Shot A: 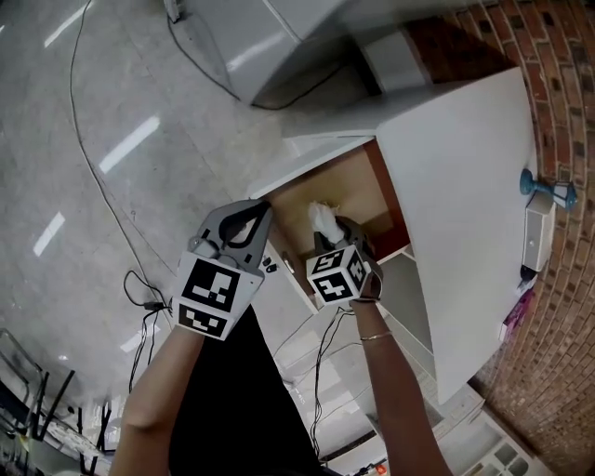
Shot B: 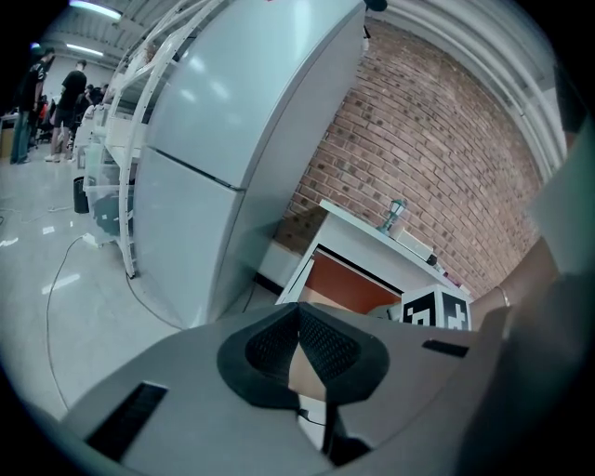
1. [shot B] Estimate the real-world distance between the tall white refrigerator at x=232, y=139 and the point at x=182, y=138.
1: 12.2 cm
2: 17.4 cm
2: 17.4 cm
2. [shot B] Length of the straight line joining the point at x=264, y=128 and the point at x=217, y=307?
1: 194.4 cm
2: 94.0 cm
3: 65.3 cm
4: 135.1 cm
3: 65.3 cm
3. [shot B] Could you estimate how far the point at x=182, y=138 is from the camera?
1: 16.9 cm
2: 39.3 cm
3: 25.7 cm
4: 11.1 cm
3: 25.7 cm
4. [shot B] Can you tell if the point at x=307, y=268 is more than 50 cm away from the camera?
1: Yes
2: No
2: No
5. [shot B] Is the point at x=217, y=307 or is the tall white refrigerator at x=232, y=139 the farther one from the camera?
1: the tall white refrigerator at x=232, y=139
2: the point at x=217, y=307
2: the point at x=217, y=307
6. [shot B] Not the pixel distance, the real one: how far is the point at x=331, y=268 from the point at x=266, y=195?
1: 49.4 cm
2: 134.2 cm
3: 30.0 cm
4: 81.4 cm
3: 30.0 cm
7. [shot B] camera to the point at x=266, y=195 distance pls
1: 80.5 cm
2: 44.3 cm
2: 44.3 cm
